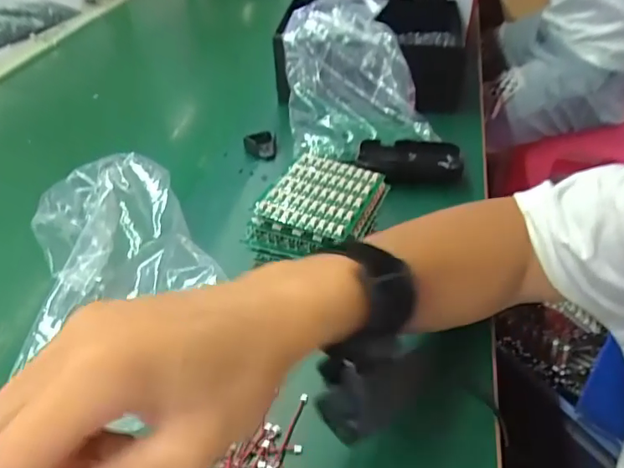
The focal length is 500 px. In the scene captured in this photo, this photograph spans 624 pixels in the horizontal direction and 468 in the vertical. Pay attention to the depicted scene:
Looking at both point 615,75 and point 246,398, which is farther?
point 615,75

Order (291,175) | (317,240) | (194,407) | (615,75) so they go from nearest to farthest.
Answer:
1. (194,407)
2. (317,240)
3. (291,175)
4. (615,75)

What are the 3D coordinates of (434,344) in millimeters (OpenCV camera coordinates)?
(78, 70, 311)

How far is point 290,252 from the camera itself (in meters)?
0.411

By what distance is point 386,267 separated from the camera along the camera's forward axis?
0.246 metres

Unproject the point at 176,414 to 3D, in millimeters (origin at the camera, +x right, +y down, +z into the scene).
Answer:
(-47, 64, 179)

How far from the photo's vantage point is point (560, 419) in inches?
29.09

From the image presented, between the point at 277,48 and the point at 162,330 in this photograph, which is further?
the point at 277,48

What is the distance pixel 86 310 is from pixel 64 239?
23.9cm

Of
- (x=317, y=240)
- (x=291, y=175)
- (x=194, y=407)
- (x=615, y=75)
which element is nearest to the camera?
(x=194, y=407)

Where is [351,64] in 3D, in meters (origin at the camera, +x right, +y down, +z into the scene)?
(0.048, -0.199, 0.590)

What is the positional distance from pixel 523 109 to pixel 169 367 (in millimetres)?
1083

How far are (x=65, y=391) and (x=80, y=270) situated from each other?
0.834 feet

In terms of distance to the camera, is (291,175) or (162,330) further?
(291,175)

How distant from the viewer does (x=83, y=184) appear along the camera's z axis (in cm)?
42.2

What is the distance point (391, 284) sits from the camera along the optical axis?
24.2 cm

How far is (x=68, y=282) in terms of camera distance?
1.253ft

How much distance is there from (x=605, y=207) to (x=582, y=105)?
3.054ft

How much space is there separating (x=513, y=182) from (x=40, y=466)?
1.218 meters

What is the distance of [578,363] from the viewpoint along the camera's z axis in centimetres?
83.4

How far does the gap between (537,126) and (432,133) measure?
2.168 feet

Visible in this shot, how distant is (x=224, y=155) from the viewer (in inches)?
23.15

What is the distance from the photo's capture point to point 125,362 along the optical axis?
16.8cm
